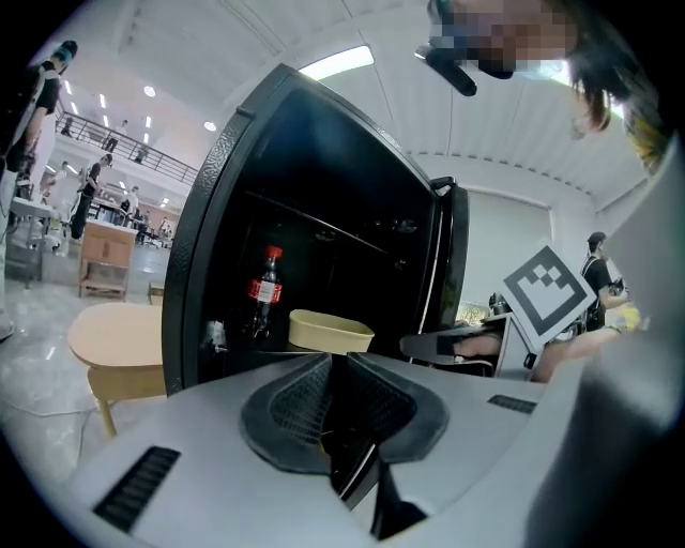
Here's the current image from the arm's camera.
Input: Could you estimate how far the point at (x=437, y=258) is from the camera? (Unit: millimeters) Tell me briefly.
Output: 254 mm from the camera.
Input: Need depth of the point at (x=472, y=351) from the camera. (Unit: millimeters) Tell me briefly.
Output: Somewhere near 108 mm.
Input: Tell me: the point at (x=211, y=207) or the point at (x=435, y=219), which is nearer the camera? Tell me briefly.
Output: The point at (x=211, y=207) is closest.
Input: In this picture, how far from the camera is the point at (x=231, y=382)? (Unit: millimeters) Tell me briefly.
Output: Estimated at 61 mm.
Input: How far off is the point at (x=364, y=191) from the point at (x=472, y=351)? (Unit: millimeters) Tell me briefly.
Output: Close to 254 mm.
Input: what depth is the point at (x=432, y=244) at
(Unit: millimeters) Tell me briefly.
Output: About 258 mm from the camera.
Input: Could you estimate how far the point at (x=364, y=191) is from the camera? (Unit: millimeters) Tell me briefly.
Output: Estimated at 245 mm.
